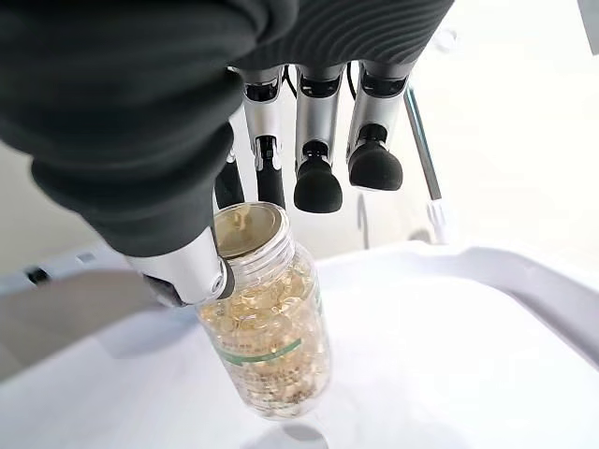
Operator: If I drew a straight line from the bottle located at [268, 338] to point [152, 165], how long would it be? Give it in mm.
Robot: 84
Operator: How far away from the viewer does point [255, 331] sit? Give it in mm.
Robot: 106
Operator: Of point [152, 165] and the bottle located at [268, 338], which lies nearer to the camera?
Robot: point [152, 165]
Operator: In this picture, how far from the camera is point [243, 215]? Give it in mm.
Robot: 116
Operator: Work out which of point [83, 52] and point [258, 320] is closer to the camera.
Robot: point [83, 52]
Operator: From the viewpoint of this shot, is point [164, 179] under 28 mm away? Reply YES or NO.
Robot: NO
